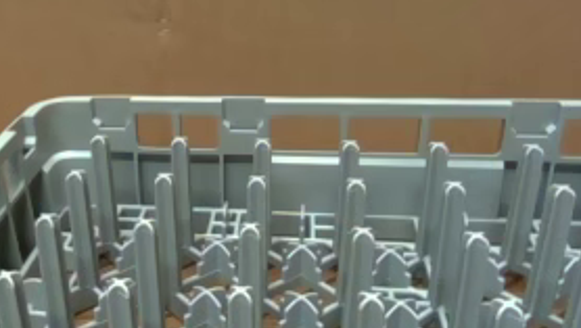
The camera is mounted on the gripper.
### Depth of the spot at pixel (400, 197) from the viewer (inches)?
~18.8 inches

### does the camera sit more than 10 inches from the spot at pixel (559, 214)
yes

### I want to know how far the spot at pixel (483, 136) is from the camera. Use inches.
~19.7 inches

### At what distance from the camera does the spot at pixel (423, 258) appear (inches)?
~17.8 inches

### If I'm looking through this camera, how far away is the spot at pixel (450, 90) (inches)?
~23.4 inches

